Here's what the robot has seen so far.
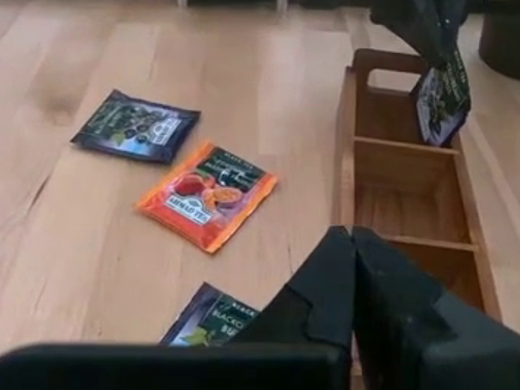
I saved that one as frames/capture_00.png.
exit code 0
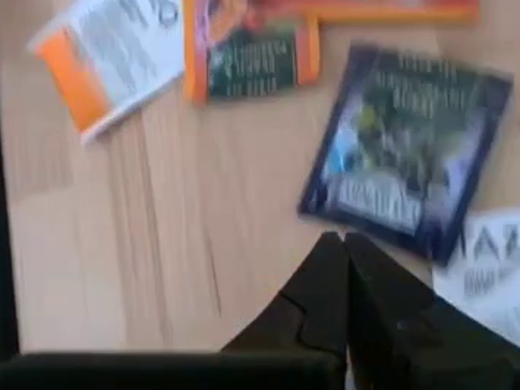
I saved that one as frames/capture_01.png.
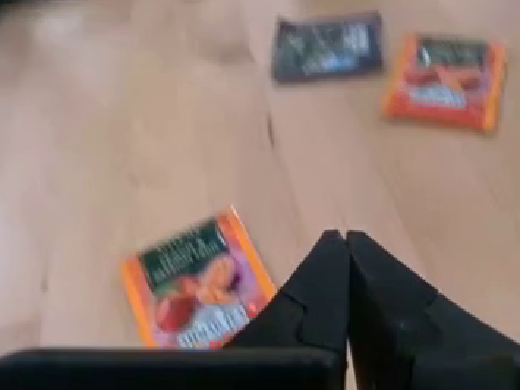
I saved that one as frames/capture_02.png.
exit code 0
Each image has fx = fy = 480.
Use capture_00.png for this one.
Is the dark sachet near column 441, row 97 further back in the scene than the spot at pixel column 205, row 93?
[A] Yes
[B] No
B
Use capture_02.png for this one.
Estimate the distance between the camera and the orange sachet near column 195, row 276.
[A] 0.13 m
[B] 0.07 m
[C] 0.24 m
C
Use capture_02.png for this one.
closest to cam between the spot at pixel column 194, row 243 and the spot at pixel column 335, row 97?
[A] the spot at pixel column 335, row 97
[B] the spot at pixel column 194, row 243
B
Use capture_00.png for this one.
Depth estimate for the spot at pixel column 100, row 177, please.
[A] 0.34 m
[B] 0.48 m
A
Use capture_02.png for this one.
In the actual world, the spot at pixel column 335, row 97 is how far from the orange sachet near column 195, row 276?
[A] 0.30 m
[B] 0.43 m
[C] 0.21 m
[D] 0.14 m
D
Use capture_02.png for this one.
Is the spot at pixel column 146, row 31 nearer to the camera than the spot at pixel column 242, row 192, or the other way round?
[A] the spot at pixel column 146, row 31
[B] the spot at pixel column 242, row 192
B
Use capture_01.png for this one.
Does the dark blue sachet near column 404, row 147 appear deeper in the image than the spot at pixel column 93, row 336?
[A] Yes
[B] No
B
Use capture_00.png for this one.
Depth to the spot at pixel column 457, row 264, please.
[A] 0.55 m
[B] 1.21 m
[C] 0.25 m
C
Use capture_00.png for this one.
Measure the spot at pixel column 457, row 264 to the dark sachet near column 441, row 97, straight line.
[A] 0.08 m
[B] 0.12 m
B
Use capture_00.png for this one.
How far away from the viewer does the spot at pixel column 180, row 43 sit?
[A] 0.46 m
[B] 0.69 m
A
